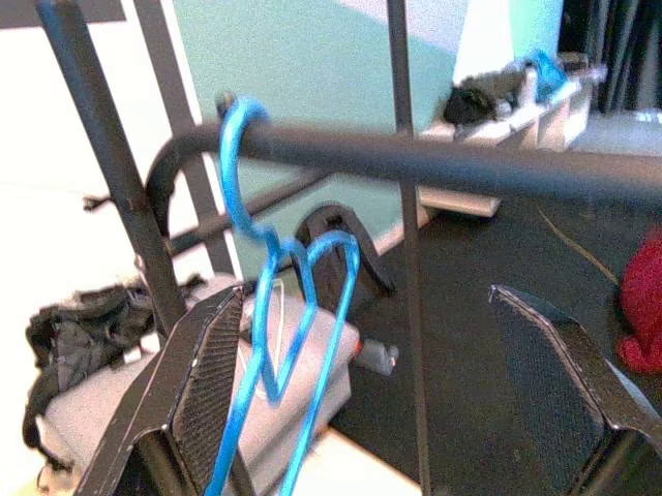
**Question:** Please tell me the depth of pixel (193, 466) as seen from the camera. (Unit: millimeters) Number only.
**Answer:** 75

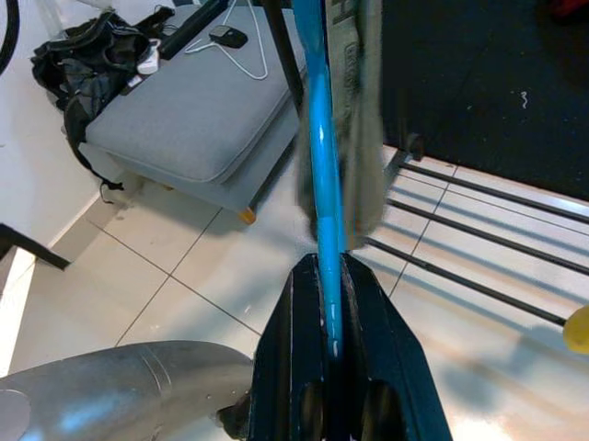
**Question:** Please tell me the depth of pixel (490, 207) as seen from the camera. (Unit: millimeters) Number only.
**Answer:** 894

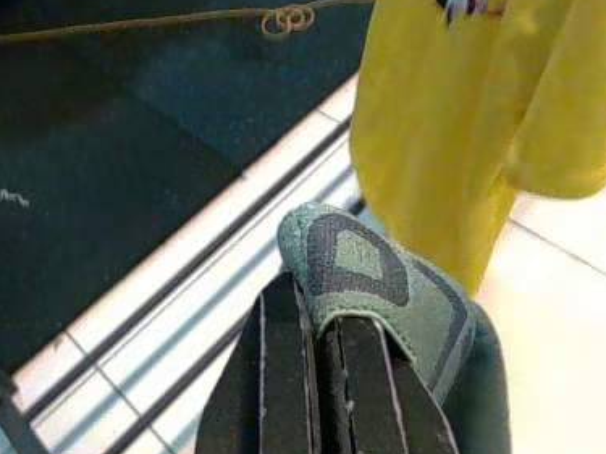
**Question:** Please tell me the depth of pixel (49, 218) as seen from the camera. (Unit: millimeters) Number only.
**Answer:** 1038

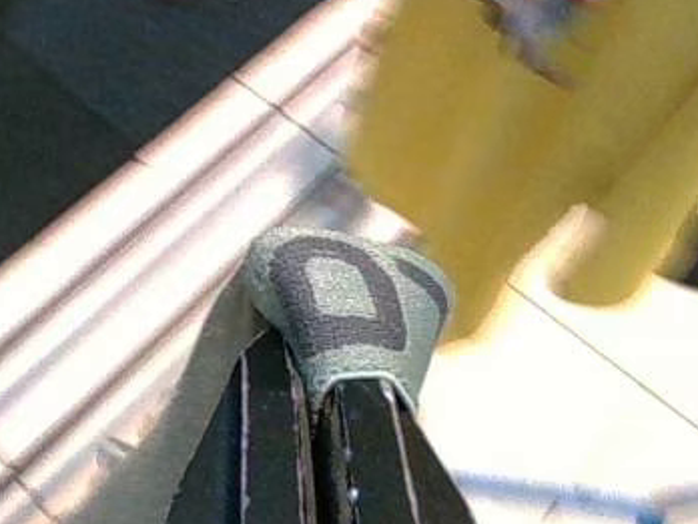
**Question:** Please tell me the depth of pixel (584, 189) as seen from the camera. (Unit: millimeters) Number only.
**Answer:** 554

